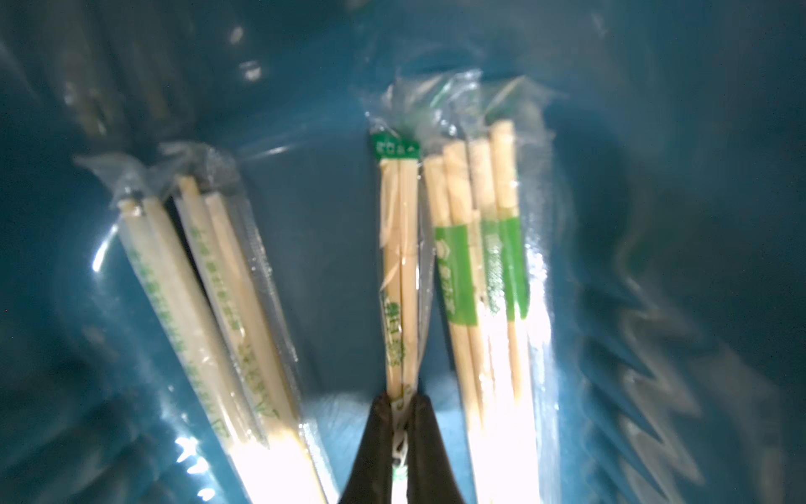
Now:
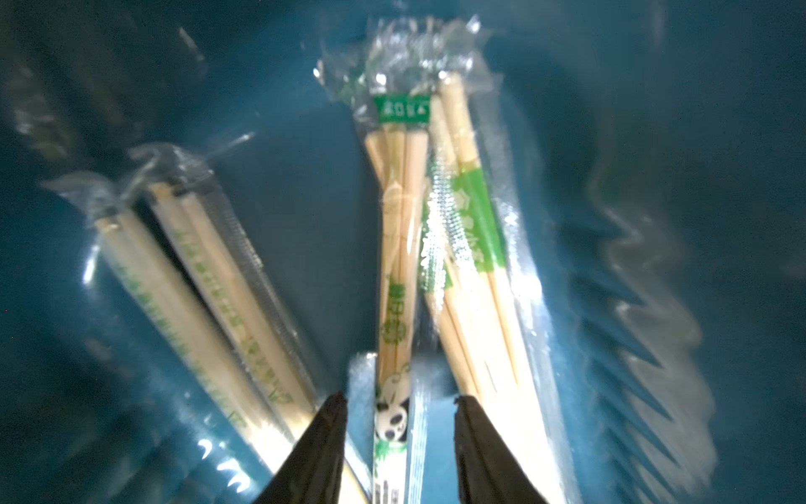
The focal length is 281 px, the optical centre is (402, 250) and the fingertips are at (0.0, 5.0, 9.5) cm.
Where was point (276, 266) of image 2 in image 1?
[284, 278]
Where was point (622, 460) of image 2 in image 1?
out of view
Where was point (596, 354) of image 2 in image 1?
[599, 420]
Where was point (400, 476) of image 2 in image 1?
out of view
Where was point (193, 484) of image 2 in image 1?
[162, 489]
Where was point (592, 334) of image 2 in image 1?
[598, 399]
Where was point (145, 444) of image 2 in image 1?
[121, 438]
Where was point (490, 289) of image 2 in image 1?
[508, 336]
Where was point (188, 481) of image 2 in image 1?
[157, 485]
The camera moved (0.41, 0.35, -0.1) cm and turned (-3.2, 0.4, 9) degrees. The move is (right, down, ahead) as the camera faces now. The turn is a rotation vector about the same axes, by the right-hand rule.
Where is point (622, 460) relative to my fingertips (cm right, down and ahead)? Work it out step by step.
In image 1: out of view, so can't triangulate
Depth by eye: about 10.2 cm
Right of the camera: about 8.0 cm
Down from the camera: about 7.1 cm
Offset = (right, down, depth) - fingertips = (8.0, 7.1, 10.2) - (0.0, 5.0, 9.5) = (8.0, 2.1, 0.7) cm
Would closing now pinch that exact spot? no
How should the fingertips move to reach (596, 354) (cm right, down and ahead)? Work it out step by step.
In image 1: (599, 420)
Lens distortion: small, but non-square pixels can throw off triangulation
Depth by eye: about 9.0 cm
Right of the camera: about 6.2 cm
Down from the camera: about 3.1 cm
Offset = (right, down, depth) - fingertips = (6.2, 3.1, 9.0) - (0.0, 5.0, 9.5) = (6.2, -1.9, -0.5) cm
Would closing now pinch that exact spot? no
